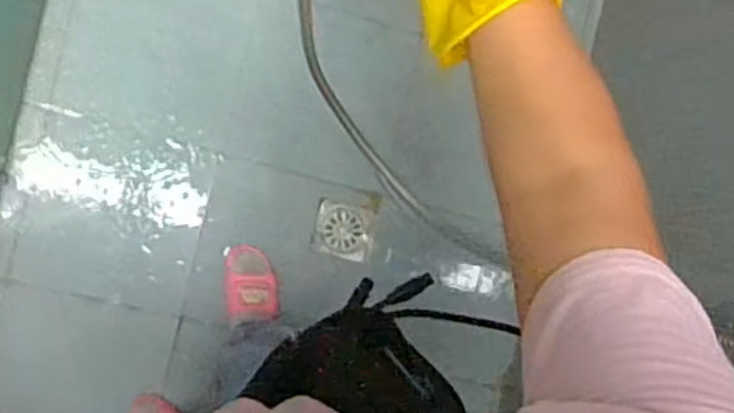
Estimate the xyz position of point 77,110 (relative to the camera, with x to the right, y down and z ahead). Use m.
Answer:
(-0.509, -0.170, 1.355)

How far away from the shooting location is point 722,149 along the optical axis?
106.3 cm

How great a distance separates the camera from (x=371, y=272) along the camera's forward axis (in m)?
1.441

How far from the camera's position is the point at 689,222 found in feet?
3.600

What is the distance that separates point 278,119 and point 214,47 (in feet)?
0.563

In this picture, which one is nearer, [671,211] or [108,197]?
[671,211]

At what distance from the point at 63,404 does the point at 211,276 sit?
13.35 inches

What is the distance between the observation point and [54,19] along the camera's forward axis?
1.328 meters

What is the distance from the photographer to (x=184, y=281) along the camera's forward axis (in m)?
1.387

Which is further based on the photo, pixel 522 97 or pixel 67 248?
pixel 67 248

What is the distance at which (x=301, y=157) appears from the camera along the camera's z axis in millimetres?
1428

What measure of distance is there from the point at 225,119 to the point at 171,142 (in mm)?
104

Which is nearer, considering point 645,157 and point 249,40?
point 645,157

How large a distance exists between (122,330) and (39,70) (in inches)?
18.71

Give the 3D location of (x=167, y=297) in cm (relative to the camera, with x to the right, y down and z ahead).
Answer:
(-35.7, 16.3, 137.7)

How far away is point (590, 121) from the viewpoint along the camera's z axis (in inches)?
16.95

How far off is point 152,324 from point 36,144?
0.375 meters

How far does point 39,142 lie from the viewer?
4.378 ft

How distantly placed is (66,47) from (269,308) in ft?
1.883

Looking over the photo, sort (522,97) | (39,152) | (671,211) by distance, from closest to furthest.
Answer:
(522,97) < (671,211) < (39,152)

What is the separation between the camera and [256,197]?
1.419m

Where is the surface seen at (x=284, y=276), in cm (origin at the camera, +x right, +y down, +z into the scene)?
(-15.3, 13.0, 142.5)

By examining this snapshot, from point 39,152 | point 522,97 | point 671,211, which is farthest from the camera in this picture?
point 39,152
